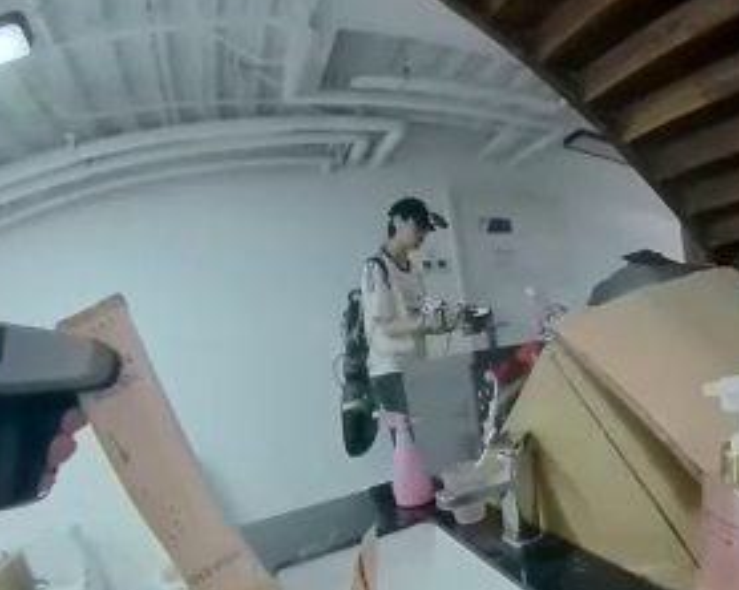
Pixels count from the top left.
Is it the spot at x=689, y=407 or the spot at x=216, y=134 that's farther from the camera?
the spot at x=216, y=134
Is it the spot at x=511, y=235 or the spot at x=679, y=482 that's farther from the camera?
the spot at x=511, y=235
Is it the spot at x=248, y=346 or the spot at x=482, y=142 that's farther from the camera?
the spot at x=482, y=142
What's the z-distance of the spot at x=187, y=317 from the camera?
2.47 m
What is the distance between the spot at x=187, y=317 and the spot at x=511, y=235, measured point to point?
2.43 m
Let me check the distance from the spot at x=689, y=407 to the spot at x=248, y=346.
2.46 m
